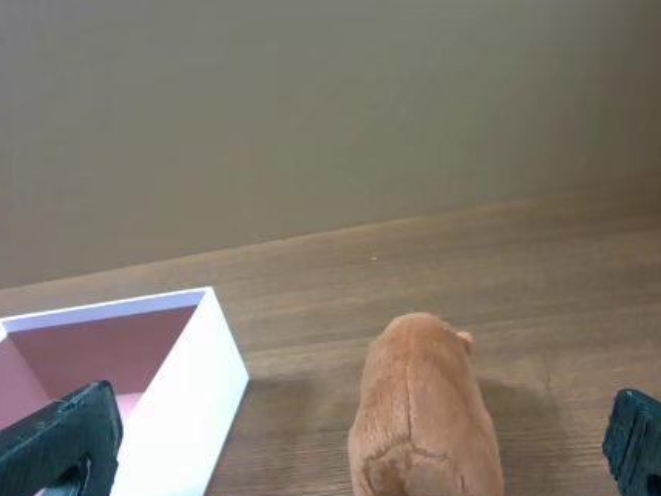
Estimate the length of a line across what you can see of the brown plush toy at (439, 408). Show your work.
Real size ≈ 6.7 cm
Edges: (359, 408), (485, 408)
Apparent size = 485 - 359 = 126 px
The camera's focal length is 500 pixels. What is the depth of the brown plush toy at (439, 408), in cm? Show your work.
Distance = focal length × real size / apparent size = 500 × 6.7 / 126 = 26.6 cm
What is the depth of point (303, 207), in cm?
63.1
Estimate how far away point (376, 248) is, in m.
0.575
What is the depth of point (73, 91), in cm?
57.5
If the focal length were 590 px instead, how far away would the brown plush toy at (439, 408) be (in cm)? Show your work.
Distance = focal length × real size / apparent size = 590 × 6.7 / 126 = 31.4 cm
